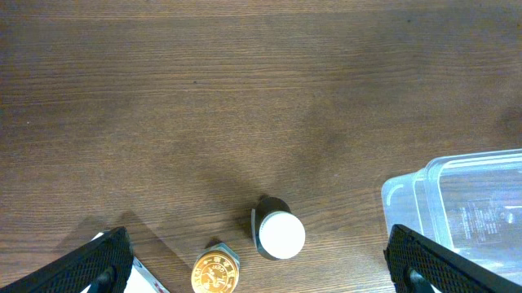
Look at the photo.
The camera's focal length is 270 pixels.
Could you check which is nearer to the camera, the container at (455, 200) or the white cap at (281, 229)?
The white cap

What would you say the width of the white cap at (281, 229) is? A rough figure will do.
3 centimetres

